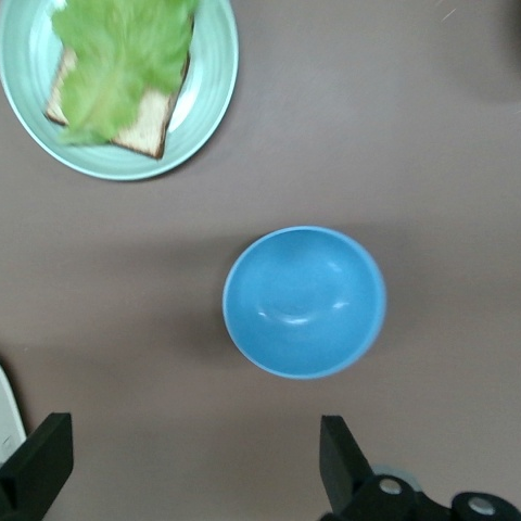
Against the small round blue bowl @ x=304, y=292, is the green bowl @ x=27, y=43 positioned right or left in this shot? Left.
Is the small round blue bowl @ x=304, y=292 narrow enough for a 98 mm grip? No.
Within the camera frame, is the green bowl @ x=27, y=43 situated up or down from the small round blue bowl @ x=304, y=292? Up.
